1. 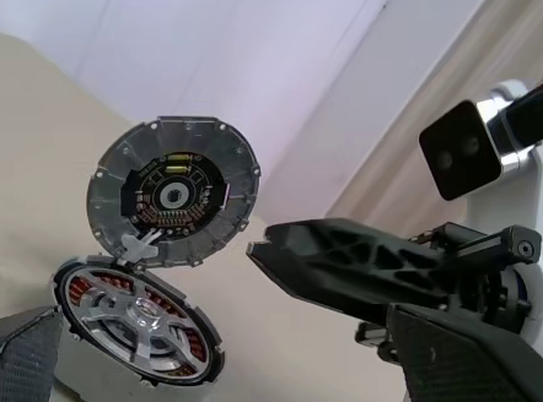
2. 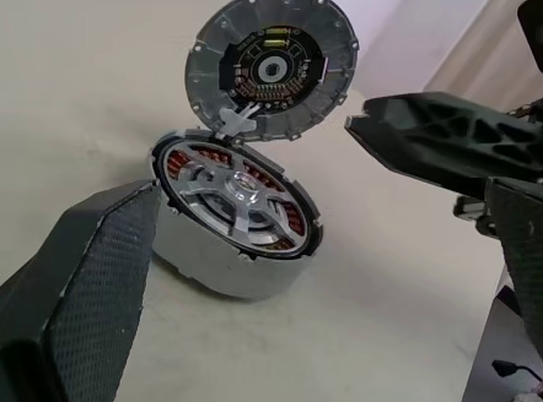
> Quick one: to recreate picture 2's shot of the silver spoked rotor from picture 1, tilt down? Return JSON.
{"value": "yes"}
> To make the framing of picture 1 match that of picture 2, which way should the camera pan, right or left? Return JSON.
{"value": "left"}
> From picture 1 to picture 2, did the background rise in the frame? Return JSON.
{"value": "yes"}
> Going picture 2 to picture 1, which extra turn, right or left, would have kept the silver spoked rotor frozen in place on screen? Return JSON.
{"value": "left"}
